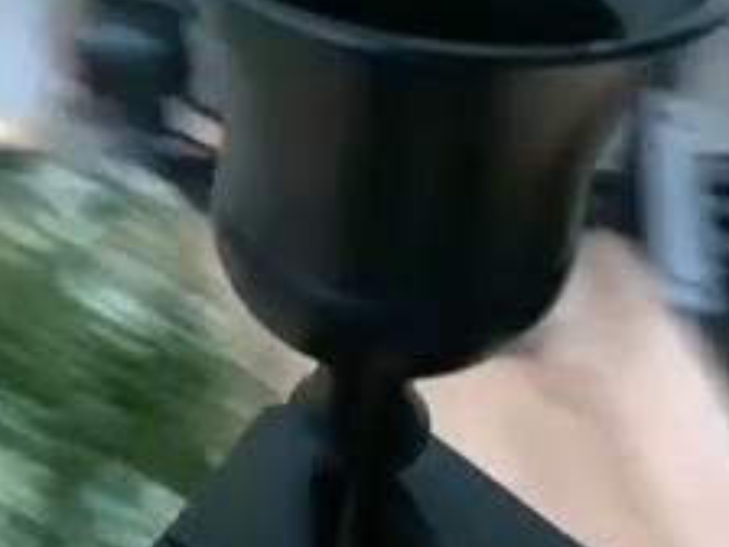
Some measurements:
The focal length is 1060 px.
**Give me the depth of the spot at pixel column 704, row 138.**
~0.737 metres

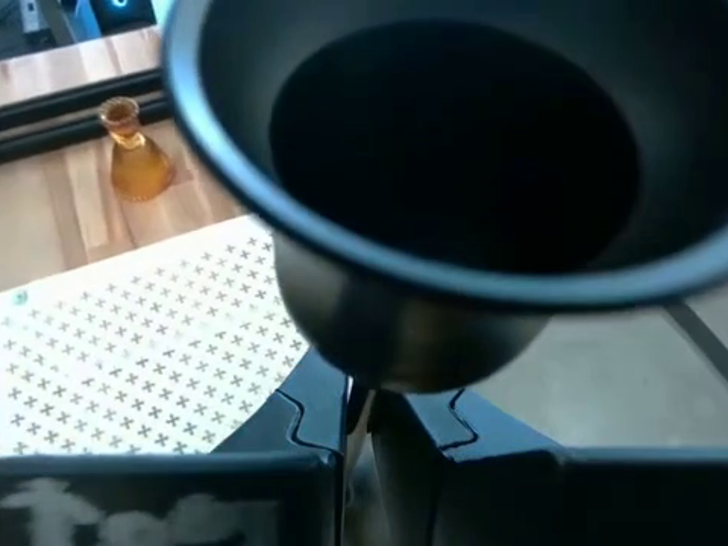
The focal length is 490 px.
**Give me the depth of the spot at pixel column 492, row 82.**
~0.083 metres

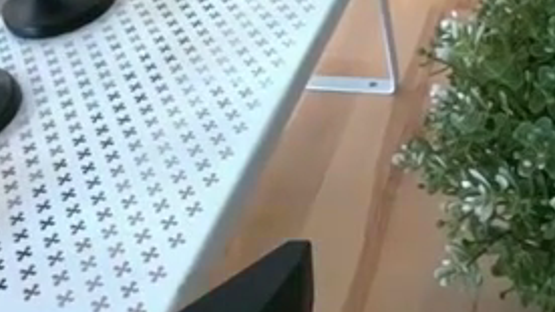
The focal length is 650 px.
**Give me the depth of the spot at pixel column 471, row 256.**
~0.250 metres

